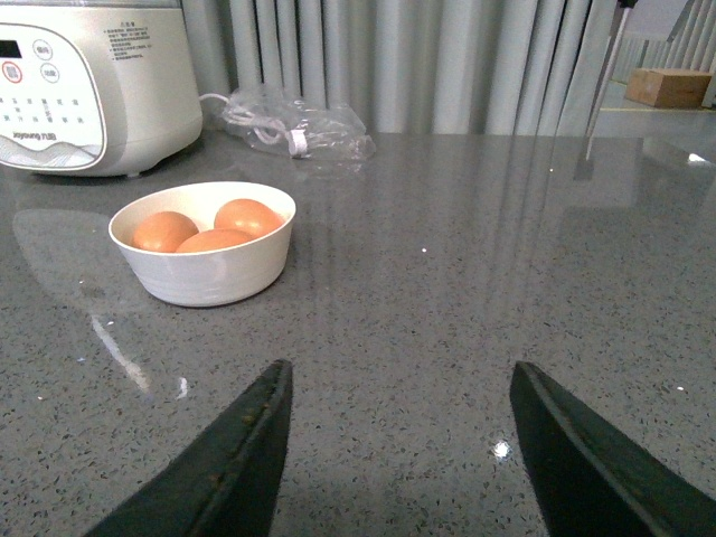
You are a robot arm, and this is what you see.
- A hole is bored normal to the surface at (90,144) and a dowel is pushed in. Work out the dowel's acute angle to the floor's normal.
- 90°.
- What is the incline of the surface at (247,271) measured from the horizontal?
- 75°.
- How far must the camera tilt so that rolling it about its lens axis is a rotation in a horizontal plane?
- 60°.
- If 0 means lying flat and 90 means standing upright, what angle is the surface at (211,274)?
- 74°.
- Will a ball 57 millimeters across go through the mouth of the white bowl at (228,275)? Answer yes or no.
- Yes.
